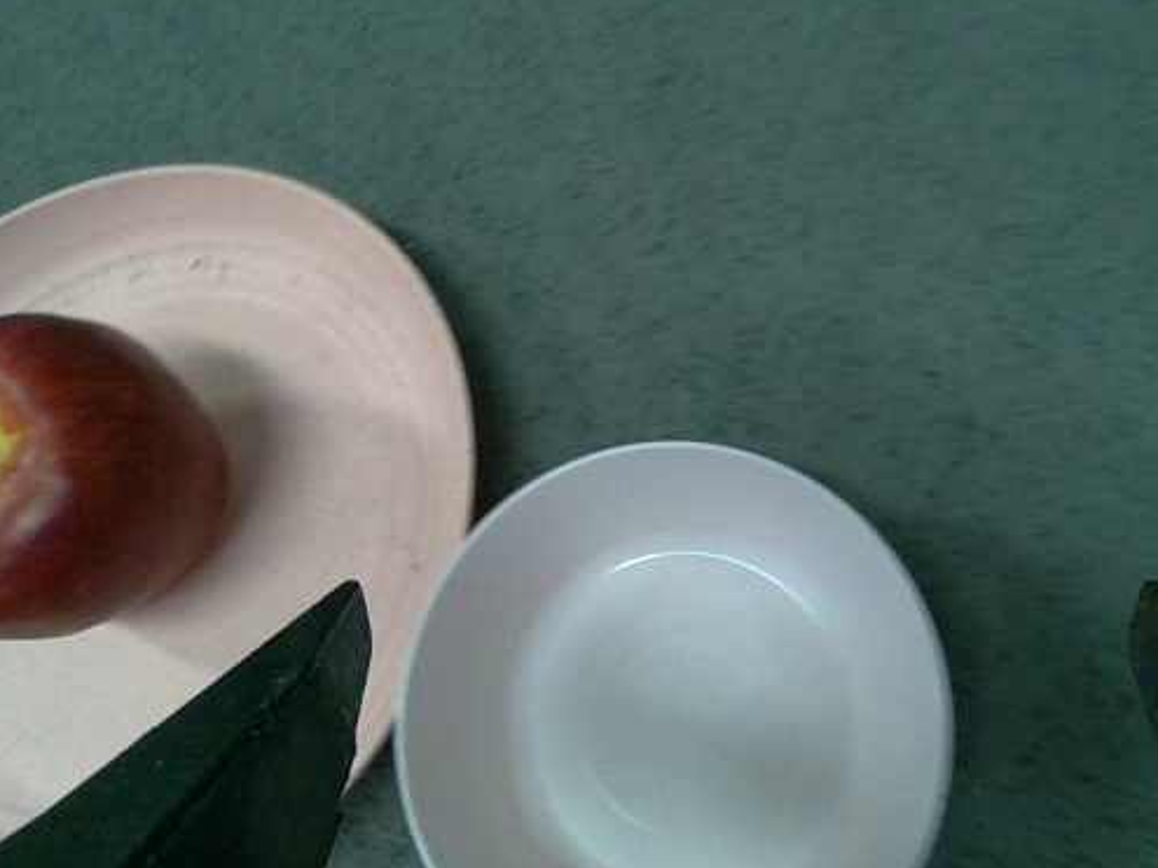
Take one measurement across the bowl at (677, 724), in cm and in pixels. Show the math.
Actual size ≈ 12.2 cm
Opposite edges: (401, 694), (948, 694)
Size in the image = 948 - 401 = 547 px
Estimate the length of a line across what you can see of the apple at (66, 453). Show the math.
Actual size ≈ 7.7 cm
Opposite edges: (66, 317), (66, 632)
Size in the image = 632 - 317 = 315 px
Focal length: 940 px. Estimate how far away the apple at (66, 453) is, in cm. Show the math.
Depth = focal length × actual size / size in the image = 940 × 7.7 / 315 = 23.0 cm
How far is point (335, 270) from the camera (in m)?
0.29
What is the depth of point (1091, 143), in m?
0.29
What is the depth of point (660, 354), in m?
0.28
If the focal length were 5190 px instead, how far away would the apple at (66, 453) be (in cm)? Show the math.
Depth = focal length × actual size / size in the image = 5190 × 7.7 / 315 = 126.9 cm
